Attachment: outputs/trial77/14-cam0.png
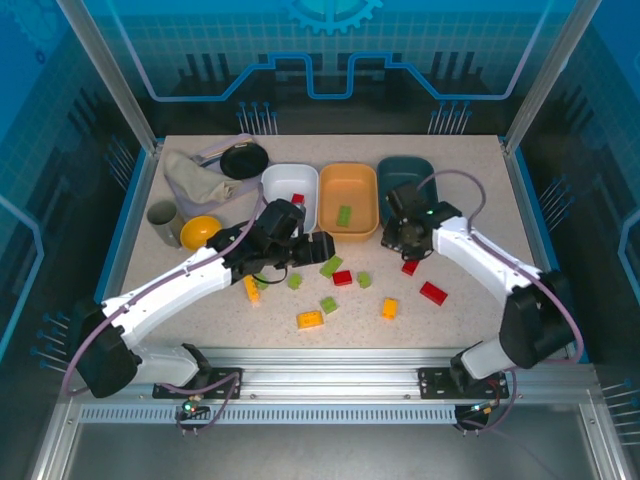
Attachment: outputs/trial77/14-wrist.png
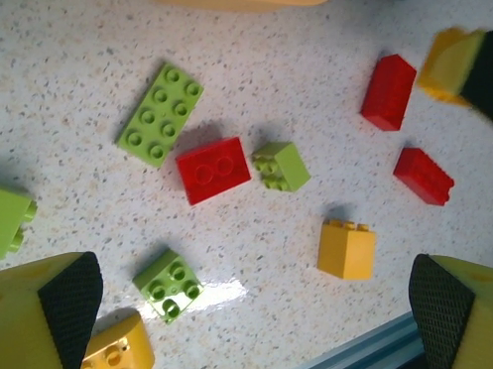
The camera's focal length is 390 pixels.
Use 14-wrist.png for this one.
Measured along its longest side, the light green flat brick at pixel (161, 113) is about 6 cm.
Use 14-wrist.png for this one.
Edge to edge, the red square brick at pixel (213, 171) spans 3 cm.
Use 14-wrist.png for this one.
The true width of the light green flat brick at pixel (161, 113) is 3 cm.
